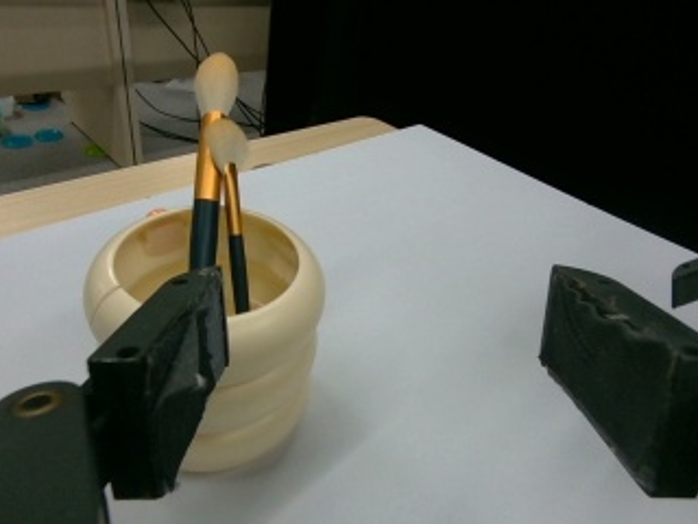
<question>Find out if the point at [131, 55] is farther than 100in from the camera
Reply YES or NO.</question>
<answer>NO</answer>
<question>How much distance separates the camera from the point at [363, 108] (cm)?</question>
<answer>Around 140.2cm.</answer>
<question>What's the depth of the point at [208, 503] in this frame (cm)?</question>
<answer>Around 21.9cm.</answer>
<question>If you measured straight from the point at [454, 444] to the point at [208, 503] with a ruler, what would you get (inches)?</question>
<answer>I get 5.3in.</answer>
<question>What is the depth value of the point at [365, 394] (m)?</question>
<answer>I'd say 0.284m.</answer>
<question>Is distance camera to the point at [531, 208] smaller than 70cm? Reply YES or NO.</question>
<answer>YES</answer>
